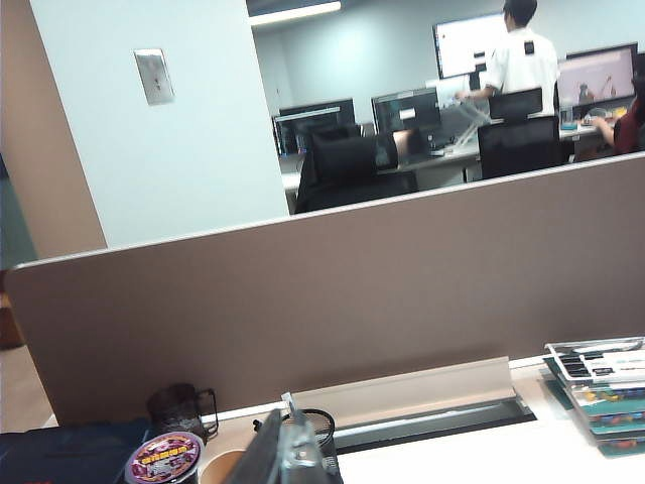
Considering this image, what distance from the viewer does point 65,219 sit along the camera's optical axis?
2004mm

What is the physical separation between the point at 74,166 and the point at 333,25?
340.6 cm

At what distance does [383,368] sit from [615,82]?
4264mm

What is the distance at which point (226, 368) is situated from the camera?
2.560 ft

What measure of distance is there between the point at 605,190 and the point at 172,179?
175.8 cm

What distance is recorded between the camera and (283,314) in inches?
29.77

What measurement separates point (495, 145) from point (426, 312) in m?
2.313

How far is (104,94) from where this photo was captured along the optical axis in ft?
6.098

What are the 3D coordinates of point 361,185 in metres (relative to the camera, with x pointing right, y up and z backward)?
(0.130, 0.250, -1.965)

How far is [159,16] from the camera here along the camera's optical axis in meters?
1.964

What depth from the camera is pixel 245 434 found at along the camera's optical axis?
757mm

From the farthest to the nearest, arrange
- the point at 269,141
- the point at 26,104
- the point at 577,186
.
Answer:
the point at 269,141 → the point at 26,104 → the point at 577,186

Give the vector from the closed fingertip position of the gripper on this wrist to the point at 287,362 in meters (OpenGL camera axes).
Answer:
(-0.065, -0.167, -0.690)

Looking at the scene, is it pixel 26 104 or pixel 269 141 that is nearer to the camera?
pixel 26 104

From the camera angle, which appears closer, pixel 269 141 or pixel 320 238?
pixel 320 238

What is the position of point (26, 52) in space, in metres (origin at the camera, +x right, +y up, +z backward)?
(-1.194, 0.747, -1.794)

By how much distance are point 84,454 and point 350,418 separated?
400 mm

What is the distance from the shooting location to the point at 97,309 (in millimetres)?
736

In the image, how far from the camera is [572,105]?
4.008 m

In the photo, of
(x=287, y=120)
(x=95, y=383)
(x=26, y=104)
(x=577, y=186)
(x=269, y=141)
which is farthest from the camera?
(x=287, y=120)

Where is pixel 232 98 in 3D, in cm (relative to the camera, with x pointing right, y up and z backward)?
(-47.0, 69.0, -218.4)

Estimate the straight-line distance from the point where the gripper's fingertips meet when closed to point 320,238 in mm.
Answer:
626

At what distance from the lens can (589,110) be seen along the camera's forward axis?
4000mm

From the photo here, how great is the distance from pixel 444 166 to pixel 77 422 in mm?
2874

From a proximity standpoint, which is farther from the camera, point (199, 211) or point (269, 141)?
point (269, 141)

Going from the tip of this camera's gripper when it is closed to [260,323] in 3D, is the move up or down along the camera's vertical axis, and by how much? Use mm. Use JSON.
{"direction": "down", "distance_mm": 95}

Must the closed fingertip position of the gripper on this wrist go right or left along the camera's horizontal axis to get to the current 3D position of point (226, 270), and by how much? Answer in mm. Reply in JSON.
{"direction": "left", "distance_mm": 158}
